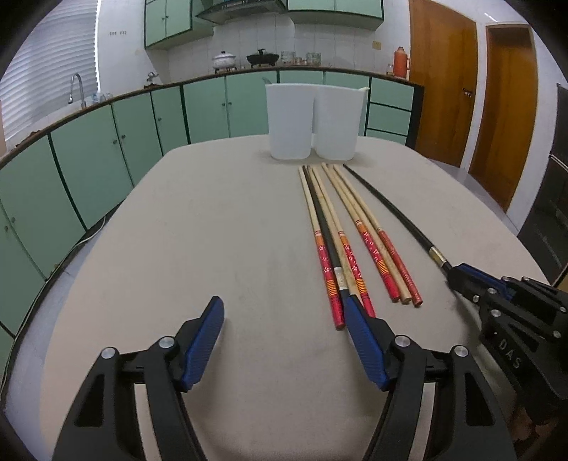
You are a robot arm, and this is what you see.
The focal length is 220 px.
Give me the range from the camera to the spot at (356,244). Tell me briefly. The distance between the lens and the spot at (356,244) is 176mm.
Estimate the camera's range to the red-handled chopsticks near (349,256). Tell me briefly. The red-handled chopsticks near (349,256) sits 160mm from the camera.
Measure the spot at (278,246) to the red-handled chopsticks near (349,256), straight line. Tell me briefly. distance from the spot at (278,246) to the red-handled chopsticks near (349,256) is roughly 57mm
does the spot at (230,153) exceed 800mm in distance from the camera No
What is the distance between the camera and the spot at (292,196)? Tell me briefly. Looking through the camera, the spot at (292,196) is about 236mm away.
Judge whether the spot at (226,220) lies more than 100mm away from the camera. Yes
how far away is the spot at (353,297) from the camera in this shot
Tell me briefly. Along the camera's viewing axis, the spot at (353,297) is 111mm out.
